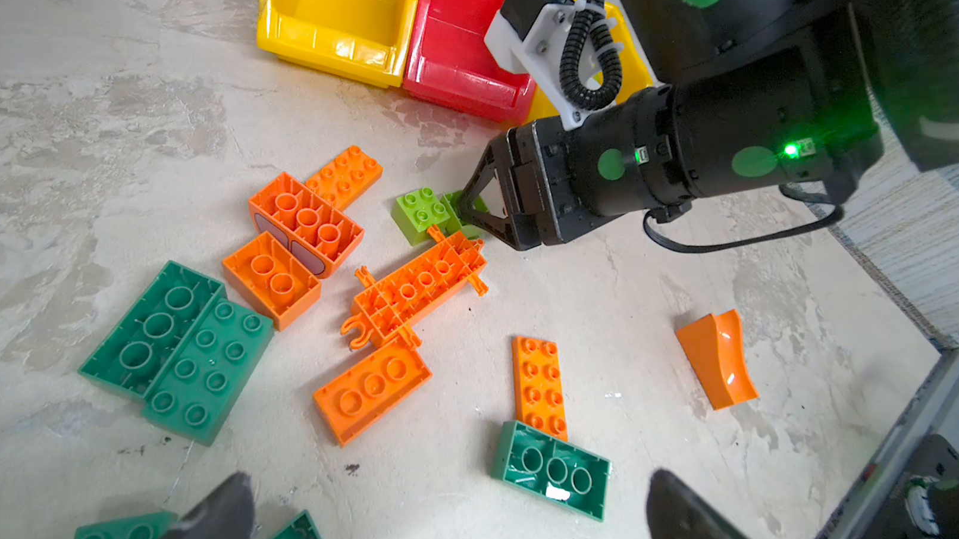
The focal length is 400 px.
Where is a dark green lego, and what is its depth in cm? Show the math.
Location: (541, 463)
Opposite edges: (498, 446), (606, 490)
Apparent span = sqrt((606 - 498)**2 + (490 - 446)**2) = 117 px
Physical span ~ 6.9 cm
Distance from the camera = focal length * physical span / apparent span = 400 * 6.9 / 117 = 23.6 cm
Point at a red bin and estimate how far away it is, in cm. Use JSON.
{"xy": [454, 74], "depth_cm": 36.0}
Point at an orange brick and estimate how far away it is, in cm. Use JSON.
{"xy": [541, 411], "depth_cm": 26.1}
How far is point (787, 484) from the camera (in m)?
0.307
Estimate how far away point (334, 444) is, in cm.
22.4
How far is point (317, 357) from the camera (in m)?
0.245
